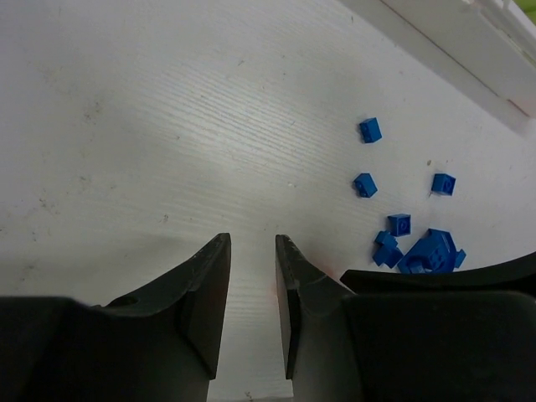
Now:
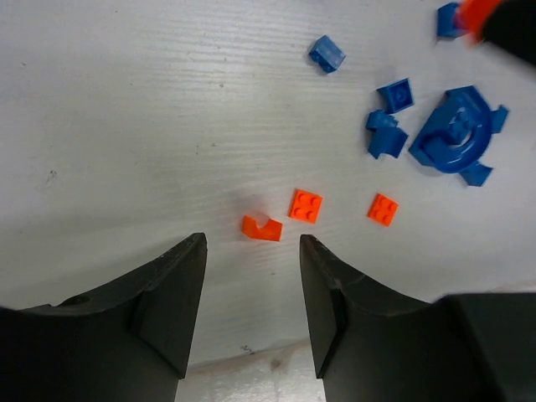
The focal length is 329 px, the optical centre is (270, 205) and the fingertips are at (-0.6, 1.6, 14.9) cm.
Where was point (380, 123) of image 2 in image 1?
[386, 241]
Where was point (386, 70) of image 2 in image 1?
[396, 205]
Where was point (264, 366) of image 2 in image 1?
out of view
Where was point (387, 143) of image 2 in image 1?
[387, 256]
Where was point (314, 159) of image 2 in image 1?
[336, 254]
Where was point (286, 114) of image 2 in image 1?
[328, 217]
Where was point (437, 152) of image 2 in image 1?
[417, 271]
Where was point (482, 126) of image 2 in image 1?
[448, 260]
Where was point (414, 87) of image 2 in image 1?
[411, 221]
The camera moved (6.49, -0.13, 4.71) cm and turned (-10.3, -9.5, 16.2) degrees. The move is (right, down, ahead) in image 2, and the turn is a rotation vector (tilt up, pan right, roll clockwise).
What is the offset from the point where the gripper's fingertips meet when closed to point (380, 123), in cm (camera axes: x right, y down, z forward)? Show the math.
Same point in image 1: (386, 241)
Lens distortion: small
Without the rotation = (386, 241) rotated by (10.3, 9.5, -16.2) degrees = (449, 138)
Disparity in x = 449 − 380 = 69 px
Pixels from centre = 449 − 270 = 179 px
Depth = (focal length × move right − pixels from centre × move ahead) / disparity = (329 × 6.49 − 179 × 4.71) / 69 = (2135.21 − 843.09) / 69 = 1292.12 / 69 = 18.7 cm
Right of the camera = (x − centre x) × depth / focal length = (380 − 270) × 18.7 / 329 = 6.3 cm
Down from the camera = (y − centre y) × depth / focal length = (123 − 205) × 18.7 / 329 = -4.7 cm
Offset = (right, down, depth) − fingertips = (6.3, -4.7, 18.7) − (-0.6, 1.6, 14.9) = (6.9, -6.3, 3.8) cm
Would closing now pinch that exact spot? no
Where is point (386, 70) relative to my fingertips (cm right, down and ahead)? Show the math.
Same point in image 1: (396, 205)
Lens distortion: small
Without the rotation = (396, 205) rotated by (10.3, 9.5, -16.2) degrees = (453, 96)
Disparity in x = 453 − 386 = 67 px
Pixels from centre = 453 − 270 = 183 px
Depth = (focal length × move right − pixels from centre × move ahead) / disparity = (329 × 6.49 − 183 × 4.71) / 67 = (2135.21 − 861.93) / 67 = 1273.28 / 67 = 19.0 cm
Right of the camera = (x − centre x) × depth / focal length = (386 − 270) × 19.0 / 329 = 6.7 cm
Down from the camera = (y − centre y) × depth / focal length = (70 − 205) × 19.0 / 329 = -7.8 cm
Offset = (right, down, depth) − fingertips = (6.7, -7.8, 19.0) − (-0.6, 1.6, 14.9) = (7.3, -9.4, 4.1) cm
Would closing now pinch that exact spot? no
